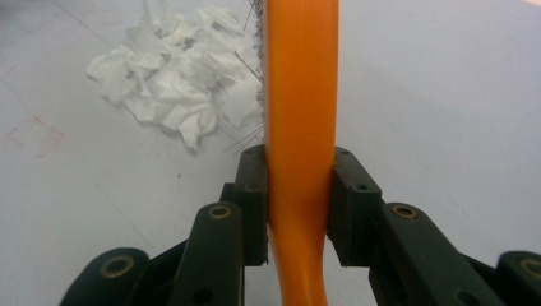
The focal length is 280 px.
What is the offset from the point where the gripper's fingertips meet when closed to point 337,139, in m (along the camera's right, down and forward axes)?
(0.042, -0.016, 0.096)

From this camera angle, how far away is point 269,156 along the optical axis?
0.089 metres

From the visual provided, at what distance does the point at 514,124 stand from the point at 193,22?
289 mm

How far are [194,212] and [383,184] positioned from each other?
129mm

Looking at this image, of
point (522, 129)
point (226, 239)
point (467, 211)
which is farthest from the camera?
point (522, 129)

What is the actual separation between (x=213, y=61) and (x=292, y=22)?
0.189 meters

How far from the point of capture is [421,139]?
20.5 cm

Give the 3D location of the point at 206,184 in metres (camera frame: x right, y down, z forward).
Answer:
(-0.045, 0.022, 0.195)

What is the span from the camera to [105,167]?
0.205 metres

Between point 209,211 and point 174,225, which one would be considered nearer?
point 209,211

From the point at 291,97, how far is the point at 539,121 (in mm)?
231

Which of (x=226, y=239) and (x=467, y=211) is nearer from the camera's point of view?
(x=226, y=239)

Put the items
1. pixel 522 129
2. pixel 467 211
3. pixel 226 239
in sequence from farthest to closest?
pixel 522 129
pixel 467 211
pixel 226 239

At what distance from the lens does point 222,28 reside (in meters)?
0.276

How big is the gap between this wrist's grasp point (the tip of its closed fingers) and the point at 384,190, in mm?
103

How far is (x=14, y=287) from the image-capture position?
16.8 centimetres

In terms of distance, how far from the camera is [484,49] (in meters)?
0.246

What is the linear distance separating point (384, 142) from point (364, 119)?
0.024m

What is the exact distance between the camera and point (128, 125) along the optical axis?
8.80 inches

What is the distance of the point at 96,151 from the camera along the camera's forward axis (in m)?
0.213

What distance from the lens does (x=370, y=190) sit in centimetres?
7.5

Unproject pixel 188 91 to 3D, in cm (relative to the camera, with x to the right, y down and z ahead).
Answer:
(-6.9, -5.2, 23.5)

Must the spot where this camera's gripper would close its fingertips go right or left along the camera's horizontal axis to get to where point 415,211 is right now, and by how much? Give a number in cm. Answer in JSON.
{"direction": "right", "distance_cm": 2.9}

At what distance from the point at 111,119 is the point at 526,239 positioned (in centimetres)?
30.4

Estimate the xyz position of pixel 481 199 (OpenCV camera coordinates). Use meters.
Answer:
(0.139, 0.031, 0.181)

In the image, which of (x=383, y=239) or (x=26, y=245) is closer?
(x=383, y=239)

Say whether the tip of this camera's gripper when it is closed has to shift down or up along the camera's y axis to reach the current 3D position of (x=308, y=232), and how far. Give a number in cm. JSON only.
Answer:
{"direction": "down", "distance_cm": 2.0}
